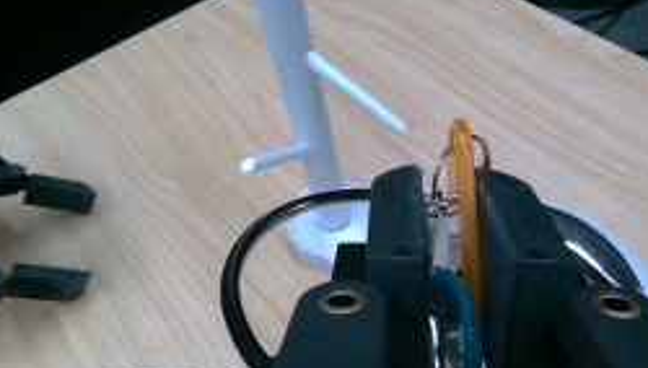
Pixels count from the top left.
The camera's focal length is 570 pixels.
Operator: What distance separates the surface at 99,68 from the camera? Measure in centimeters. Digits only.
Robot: 51.8
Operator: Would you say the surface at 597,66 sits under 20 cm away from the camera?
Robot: no
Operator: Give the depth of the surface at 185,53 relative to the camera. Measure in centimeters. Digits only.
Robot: 51.0
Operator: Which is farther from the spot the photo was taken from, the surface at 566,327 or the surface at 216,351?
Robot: surface at 216,351
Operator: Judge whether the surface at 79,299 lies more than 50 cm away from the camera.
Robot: no
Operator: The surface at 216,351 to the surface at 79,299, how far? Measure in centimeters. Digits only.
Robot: 10.0
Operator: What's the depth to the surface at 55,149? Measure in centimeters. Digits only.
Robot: 45.9
